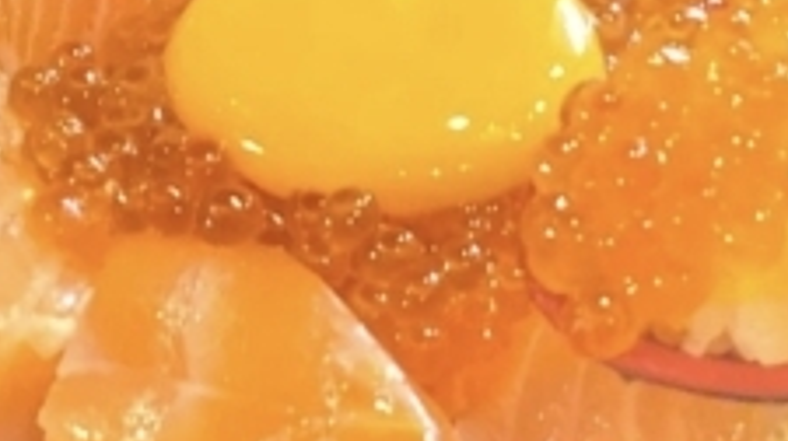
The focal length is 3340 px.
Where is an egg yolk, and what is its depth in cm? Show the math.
Position in the image: (383, 64)
Opposite edges: (166, 68), (604, 61)
Size in pixels = sqrt((604 - 166)^2 + (68 - 61)^2) = 438 px
Real size: about 4.0 cm
Distance from the camera = focal length * real size / size in pixels = 3340 * 4.0 / 438 = 30.5 cm
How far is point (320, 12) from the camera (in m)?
0.306
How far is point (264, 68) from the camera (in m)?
0.303
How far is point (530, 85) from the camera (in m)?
0.299
